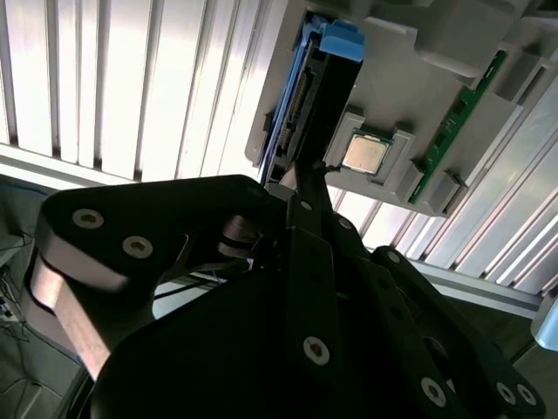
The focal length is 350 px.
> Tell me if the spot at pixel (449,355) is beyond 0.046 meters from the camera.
Yes.
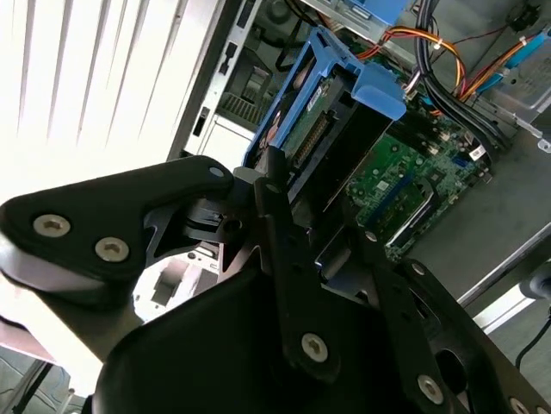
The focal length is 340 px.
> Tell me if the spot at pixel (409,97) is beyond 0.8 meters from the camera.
No.
